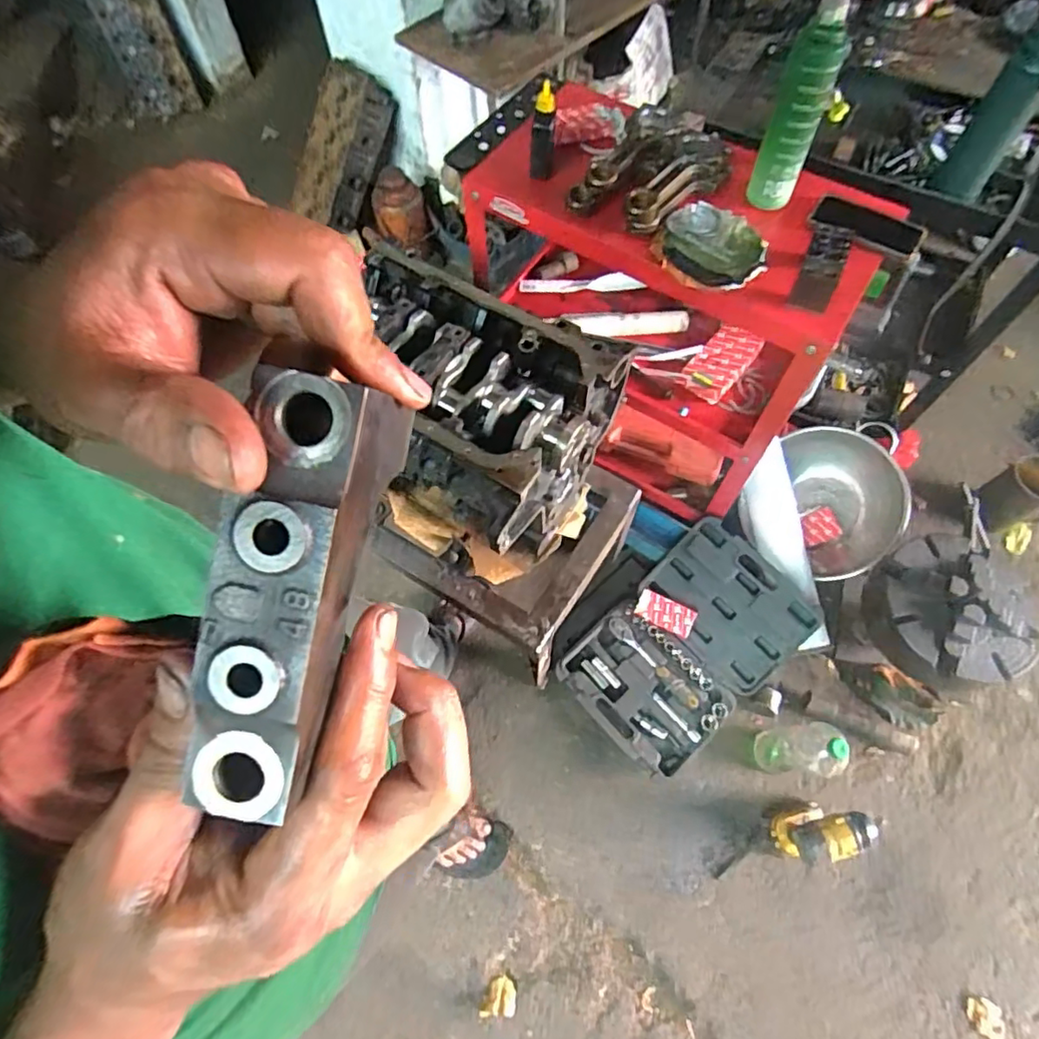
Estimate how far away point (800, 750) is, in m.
1.085
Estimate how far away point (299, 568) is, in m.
0.137
